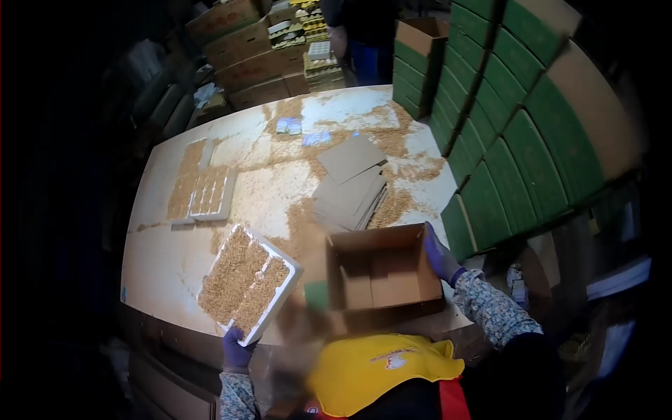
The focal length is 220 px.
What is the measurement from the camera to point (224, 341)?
1.238 feet

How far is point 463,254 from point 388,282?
0.825 ft

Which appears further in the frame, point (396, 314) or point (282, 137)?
point (282, 137)

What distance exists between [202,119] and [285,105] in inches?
61.23

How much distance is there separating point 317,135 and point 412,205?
528 mm

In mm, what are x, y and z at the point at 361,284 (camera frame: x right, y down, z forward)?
(96, 243, 616)

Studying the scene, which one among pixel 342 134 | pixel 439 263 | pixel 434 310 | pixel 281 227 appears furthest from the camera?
pixel 342 134

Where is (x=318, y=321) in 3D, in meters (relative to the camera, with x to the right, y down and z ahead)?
(-0.034, 0.376, 0.615)

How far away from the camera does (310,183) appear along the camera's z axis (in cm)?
86.4

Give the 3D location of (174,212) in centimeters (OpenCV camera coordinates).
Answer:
(-76.3, 4.1, 86.0)

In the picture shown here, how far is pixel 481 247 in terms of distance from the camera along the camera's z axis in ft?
1.53

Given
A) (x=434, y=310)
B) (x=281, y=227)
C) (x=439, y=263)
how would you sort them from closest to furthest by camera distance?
(x=439, y=263) < (x=434, y=310) < (x=281, y=227)

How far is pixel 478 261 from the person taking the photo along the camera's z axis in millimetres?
623

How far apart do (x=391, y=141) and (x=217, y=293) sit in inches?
33.61

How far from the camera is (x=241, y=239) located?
1.482 feet

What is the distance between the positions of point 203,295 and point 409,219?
27.07 inches

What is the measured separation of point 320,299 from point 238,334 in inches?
11.25

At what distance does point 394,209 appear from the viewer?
753 mm

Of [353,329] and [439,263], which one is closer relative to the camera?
[439,263]

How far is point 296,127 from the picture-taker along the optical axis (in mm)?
1004

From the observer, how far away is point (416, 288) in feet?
1.94

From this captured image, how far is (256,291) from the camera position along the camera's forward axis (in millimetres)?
418

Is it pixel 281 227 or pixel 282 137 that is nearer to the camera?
pixel 281 227
